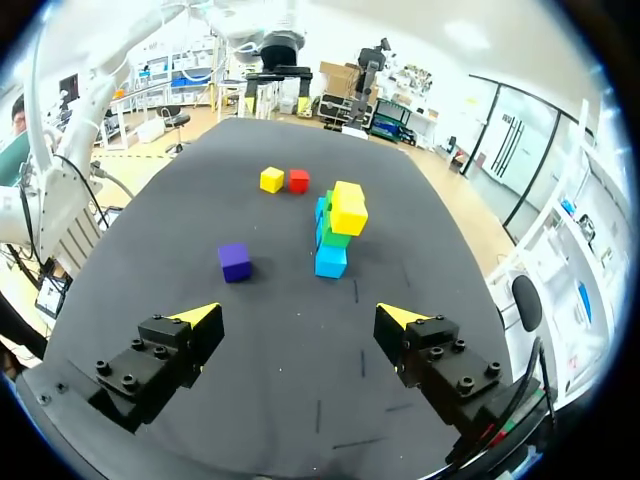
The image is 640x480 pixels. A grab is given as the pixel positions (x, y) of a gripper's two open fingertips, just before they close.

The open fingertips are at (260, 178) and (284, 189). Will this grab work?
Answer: Yes

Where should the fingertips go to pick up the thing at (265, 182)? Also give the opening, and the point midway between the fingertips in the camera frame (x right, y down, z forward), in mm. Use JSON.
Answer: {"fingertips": [[256, 181], [281, 191]], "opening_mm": 51, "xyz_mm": [-65, -80, 351]}

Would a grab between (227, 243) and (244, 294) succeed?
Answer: Yes

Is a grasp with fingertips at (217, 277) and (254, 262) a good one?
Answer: Yes

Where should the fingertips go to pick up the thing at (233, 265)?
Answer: [[212, 272], [257, 261]]

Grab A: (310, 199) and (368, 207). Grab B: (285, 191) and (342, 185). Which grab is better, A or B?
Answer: A

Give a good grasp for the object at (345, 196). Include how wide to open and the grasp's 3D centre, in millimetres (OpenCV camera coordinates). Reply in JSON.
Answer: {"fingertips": [[309, 223], [368, 210]], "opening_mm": 88, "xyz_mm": [41, -20, 243]}

